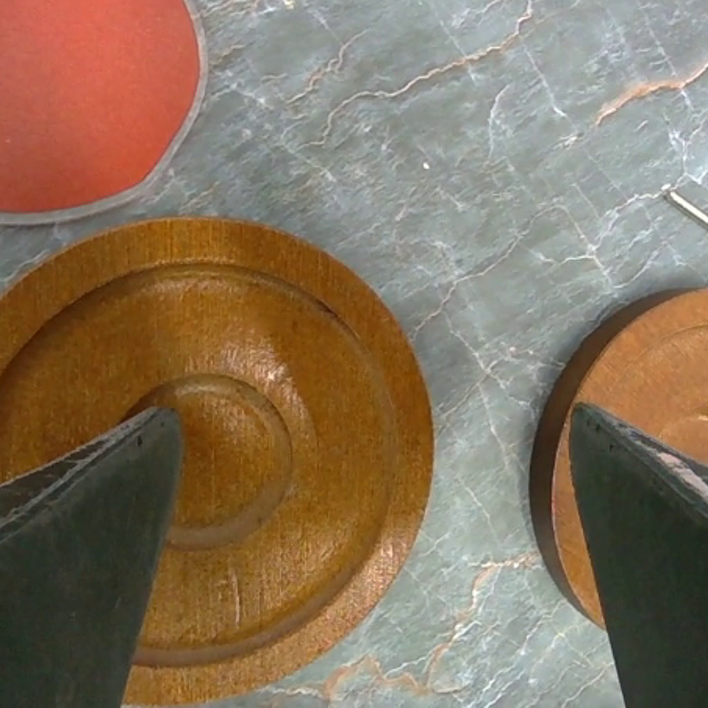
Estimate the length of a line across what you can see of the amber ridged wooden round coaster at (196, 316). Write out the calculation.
Actual size ~ 10.9 cm
Opposite edges: (20, 279), (371, 609)
Size in the image = sqrt((371 - 20)**2 + (609 - 279)**2) = 482 px
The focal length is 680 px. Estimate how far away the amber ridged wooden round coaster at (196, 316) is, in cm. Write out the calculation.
Distance from the camera = focal length * actual size / size in the image = 680 * 10.9 / 482 = 15.4 cm
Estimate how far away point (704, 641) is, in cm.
8.7
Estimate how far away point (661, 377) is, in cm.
19.1
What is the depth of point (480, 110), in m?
0.177
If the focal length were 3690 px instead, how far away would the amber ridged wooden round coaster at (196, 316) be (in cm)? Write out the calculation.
Distance from the camera = focal length * actual size / size in the image = 3690 * 10.9 / 482 = 83.4 cm
